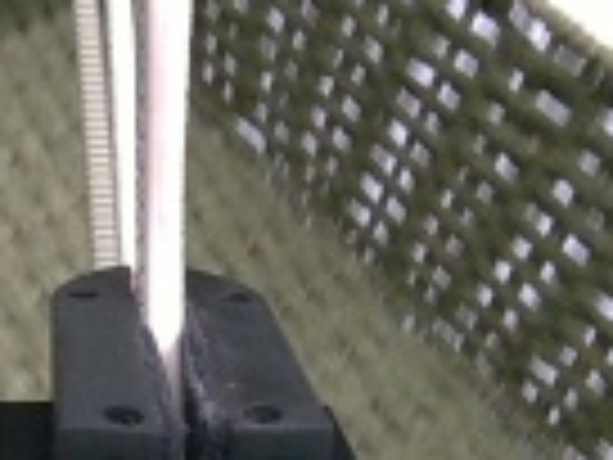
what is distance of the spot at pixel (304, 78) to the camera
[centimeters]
The spot at pixel (304, 78) sits about 31.3 centimeters away.

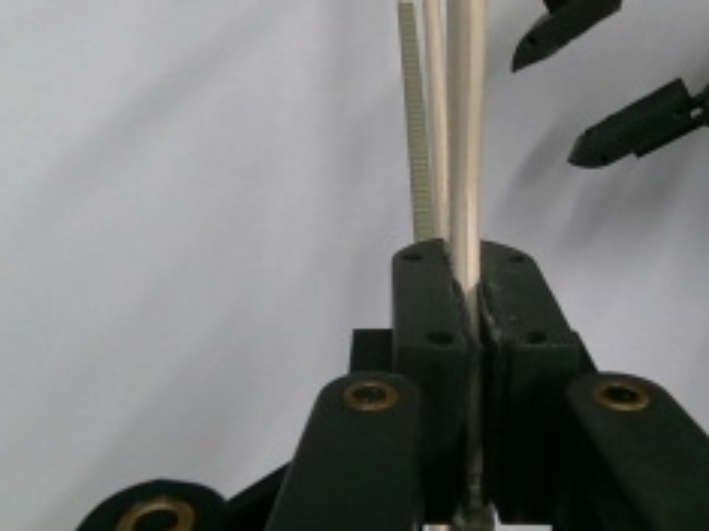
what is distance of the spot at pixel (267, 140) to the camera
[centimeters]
The spot at pixel (267, 140) sits about 24.1 centimeters away.

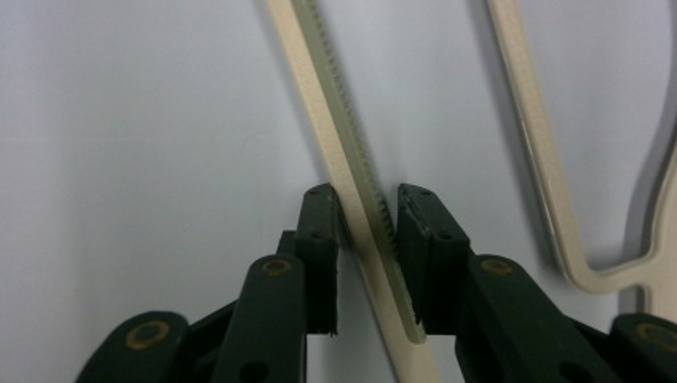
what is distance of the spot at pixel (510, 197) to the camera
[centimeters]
The spot at pixel (510, 197) sits about 10.9 centimeters away.

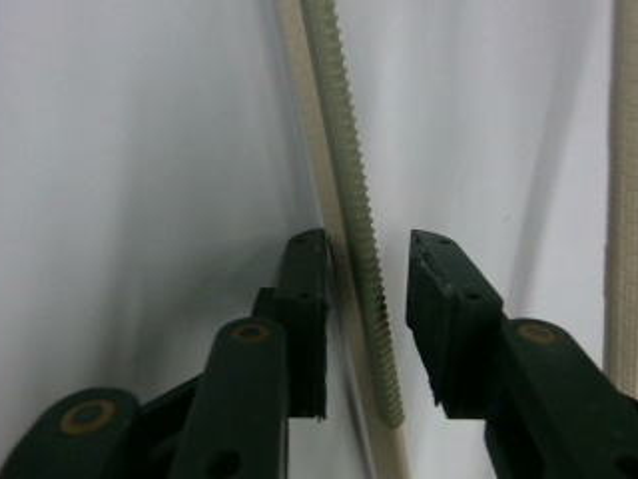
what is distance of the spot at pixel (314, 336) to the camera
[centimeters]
The spot at pixel (314, 336) sits about 7.1 centimeters away.

